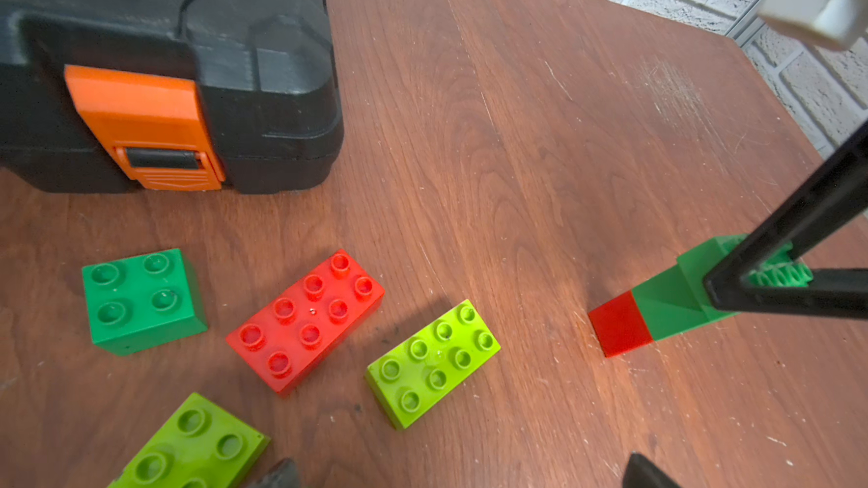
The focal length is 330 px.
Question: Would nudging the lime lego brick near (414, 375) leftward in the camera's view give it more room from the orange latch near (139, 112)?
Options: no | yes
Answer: no

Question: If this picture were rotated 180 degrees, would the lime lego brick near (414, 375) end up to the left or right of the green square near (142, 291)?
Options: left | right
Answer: left

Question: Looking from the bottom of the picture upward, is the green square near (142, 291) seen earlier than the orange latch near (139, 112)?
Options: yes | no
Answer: yes

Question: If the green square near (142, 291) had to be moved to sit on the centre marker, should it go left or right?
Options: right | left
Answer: right

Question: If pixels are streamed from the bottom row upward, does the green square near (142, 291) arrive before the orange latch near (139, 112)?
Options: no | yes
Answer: yes

